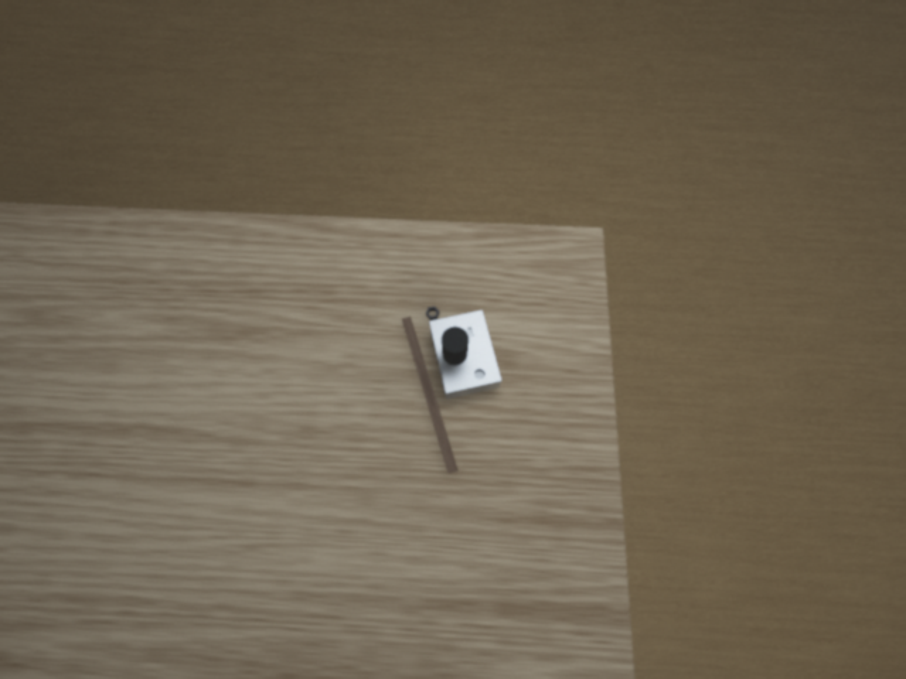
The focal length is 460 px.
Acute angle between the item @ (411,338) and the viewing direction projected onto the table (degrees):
17
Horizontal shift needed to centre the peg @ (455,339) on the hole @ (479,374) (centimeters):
4
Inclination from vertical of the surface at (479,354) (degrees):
90
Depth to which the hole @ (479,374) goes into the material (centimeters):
1
